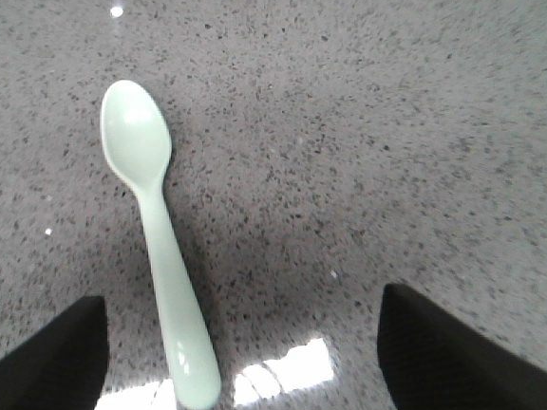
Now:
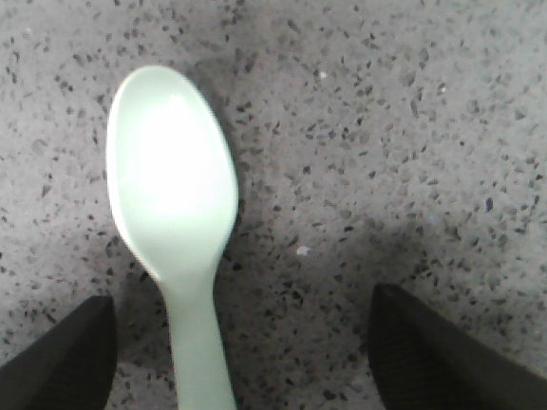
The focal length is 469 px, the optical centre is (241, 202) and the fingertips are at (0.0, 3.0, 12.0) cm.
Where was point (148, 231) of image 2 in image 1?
[121, 156]
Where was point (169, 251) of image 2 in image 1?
[134, 168]
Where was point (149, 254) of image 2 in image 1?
[124, 172]
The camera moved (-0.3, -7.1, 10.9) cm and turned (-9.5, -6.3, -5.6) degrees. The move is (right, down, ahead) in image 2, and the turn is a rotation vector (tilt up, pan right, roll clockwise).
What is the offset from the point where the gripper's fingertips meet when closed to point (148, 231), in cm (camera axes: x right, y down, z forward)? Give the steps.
Same point in image 1: (121, 156)
Lens distortion: small
With the camera's turn undone = (121, 156) rotated by (9.5, 6.3, 5.6) degrees = (181, 68)
Disparity in y = 68 - 231 = -163 px
Pixels from centre = 68 - 202 = -134 px
Depth = (focal length × move down - pixels from centre × move ahead) / disparity = (469 × (-7.1) - (-134) × 10.9) / (-163) = (-3329.9 - (-1460.6)) / (-163) = -1869.3 / (-163) = 11.5 cm
Right of the camera = (x - centre x) × depth / focal length = (148 - 241) × 11.5 / 469 = -2.3 cm
Down from the camera = (y - centre y) × depth / focal length = (231 - 202) × 11.5 / 469 = 0.7 cm
From the fingertips = (right, down, depth) - fingertips = (-2.3, 0.7, 11.5) - (0.0, 3.0, 12.0) = (-2.3, -2.3, -0.5) cm
If I closed now, would that point be between the fingertips? no
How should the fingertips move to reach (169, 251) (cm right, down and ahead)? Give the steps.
Same point in image 1: (134, 168)
Lens distortion: small
With the camera's turn undone = (134, 168) rotated by (9.5, 6.3, 5.6) degrees = (193, 82)
Disparity in y = 82 - 251 = -169 px
Pixels from centre = 82 - 202 = -120 px
Depth = (focal length × move down - pixels from centre × move ahead) / disparity = (469 × (-7.1) - (-120) × 10.9) / (-169) = (-3329.9 - (-1308)) / (-169) = -2021.9 / (-169) = 12.0 cm
Right of the camera = (x - centre x) × depth / focal length = (169 - 241) × 12.0 / 469 = -1.8 cm
Down from the camera = (y - centre y) × depth / focal length = (251 - 202) × 12.0 / 469 = 1.3 cm
From the fingertips = (right, down, depth) - fingertips = (-1.8, 1.3, 12.0) - (0.0, 3.0, 12.0) = (-1.8, -1.7, 0.0) cm
If I closed now, would that point be between the fingertips? maybe
